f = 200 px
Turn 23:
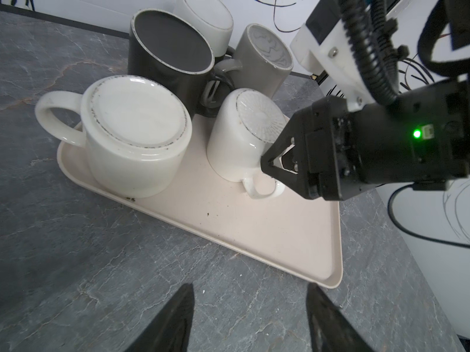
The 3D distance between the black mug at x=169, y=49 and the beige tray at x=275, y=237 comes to 24.2 cm.
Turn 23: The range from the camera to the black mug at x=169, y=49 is 19.4 cm.
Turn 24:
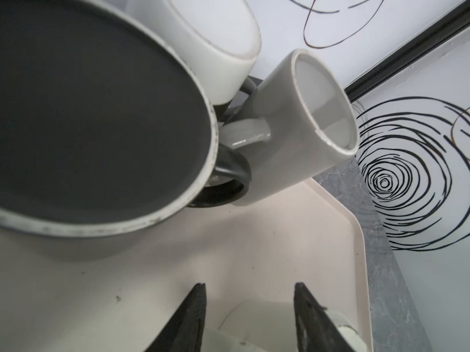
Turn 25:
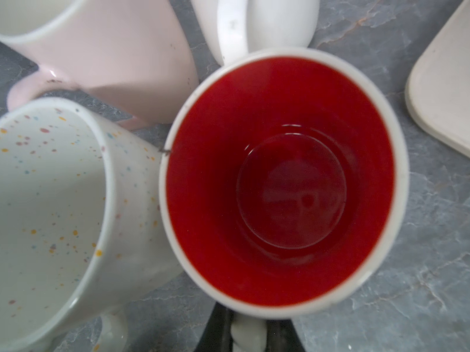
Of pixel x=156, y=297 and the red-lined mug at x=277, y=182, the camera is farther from pixel x=156, y=297.
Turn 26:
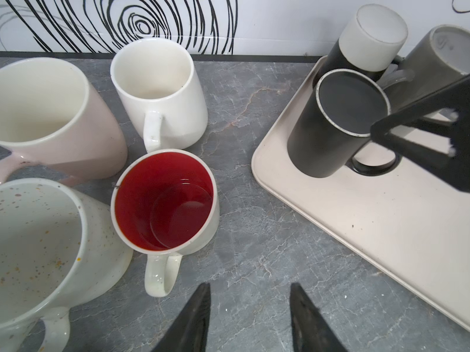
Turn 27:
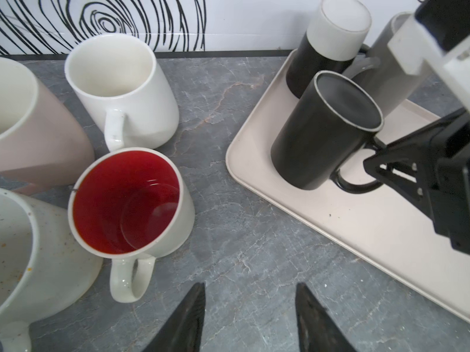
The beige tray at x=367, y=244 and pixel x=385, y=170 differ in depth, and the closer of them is pixel x=385, y=170.
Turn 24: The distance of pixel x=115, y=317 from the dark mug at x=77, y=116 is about 11.7 cm.
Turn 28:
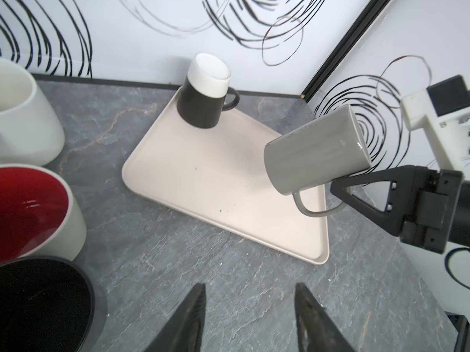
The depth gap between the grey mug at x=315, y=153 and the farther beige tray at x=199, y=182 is 12.1 cm.
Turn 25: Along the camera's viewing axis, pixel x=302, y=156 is 13.1 cm out.
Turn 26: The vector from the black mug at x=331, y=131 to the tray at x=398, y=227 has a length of 17.1 cm.
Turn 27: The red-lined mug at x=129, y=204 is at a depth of 23.3 cm.
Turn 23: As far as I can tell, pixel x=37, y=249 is 17.3 cm from the camera.
